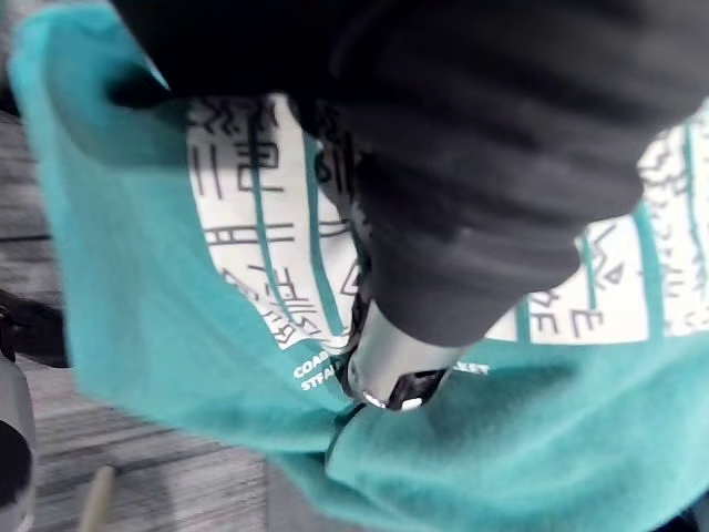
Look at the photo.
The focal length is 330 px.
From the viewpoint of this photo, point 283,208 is 7.4 cm away.
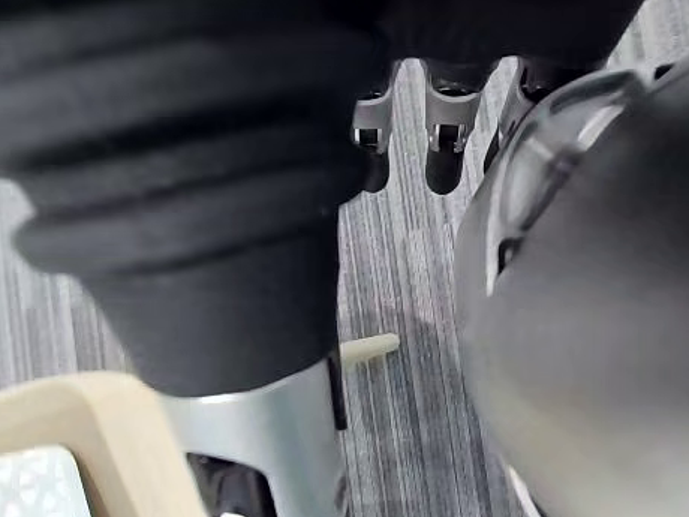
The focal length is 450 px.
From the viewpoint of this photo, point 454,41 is 7.0 cm away.
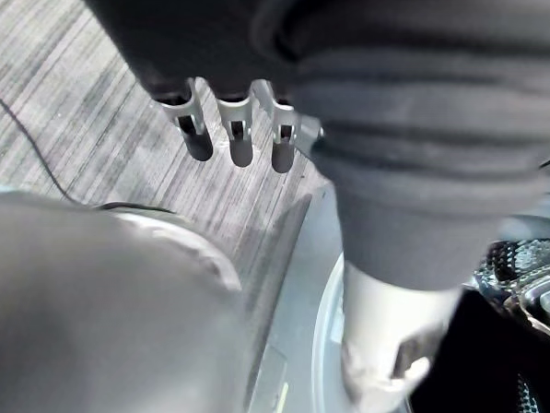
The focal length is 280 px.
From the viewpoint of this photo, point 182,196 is 59.0 cm away.
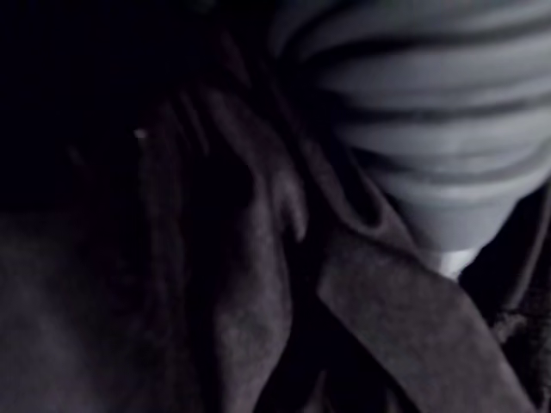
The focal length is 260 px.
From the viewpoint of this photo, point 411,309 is 5.6 cm away.
